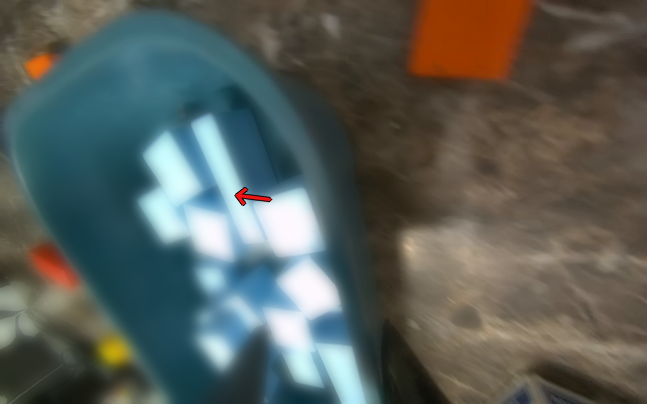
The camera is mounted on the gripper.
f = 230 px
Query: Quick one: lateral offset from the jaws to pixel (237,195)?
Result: left: 39mm
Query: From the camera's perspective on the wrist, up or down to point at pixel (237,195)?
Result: up
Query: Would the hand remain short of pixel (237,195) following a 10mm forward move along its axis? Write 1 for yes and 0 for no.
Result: 1
